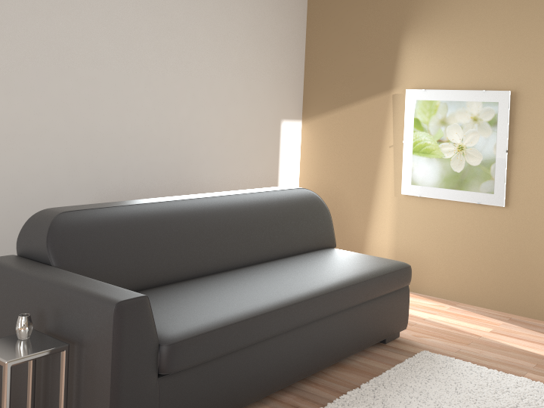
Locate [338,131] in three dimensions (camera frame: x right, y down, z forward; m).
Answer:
(0.55, -0.61, 5.51)

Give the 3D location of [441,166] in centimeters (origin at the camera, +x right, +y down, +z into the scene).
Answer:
(126, -28, 492)

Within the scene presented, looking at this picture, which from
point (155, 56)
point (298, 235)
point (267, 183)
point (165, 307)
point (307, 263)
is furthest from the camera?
point (267, 183)

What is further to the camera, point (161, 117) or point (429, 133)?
point (429, 133)

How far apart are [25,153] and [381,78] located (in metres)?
2.76

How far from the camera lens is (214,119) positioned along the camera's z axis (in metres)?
4.91

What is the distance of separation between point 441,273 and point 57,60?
309 cm

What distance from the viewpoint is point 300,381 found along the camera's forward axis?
11.2 feet

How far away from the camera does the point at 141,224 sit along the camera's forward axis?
3282 millimetres

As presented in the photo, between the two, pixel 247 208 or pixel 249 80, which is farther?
pixel 249 80

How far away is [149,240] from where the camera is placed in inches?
129

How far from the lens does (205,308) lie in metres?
2.93

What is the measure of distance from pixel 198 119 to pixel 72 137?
3.43ft

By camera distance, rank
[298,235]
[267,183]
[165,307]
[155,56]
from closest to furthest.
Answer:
[165,307]
[298,235]
[155,56]
[267,183]

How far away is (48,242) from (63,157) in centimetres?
120

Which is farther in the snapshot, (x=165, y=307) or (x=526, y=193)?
(x=526, y=193)

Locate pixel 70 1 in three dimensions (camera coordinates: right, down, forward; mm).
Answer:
(-1187, -1193, 3856)

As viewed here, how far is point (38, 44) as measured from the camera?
374 cm

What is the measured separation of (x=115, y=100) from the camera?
4203 millimetres

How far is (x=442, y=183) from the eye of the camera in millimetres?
4931

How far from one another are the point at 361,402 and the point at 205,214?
1.24 meters

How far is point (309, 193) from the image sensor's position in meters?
4.41

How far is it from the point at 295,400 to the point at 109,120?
6.82ft
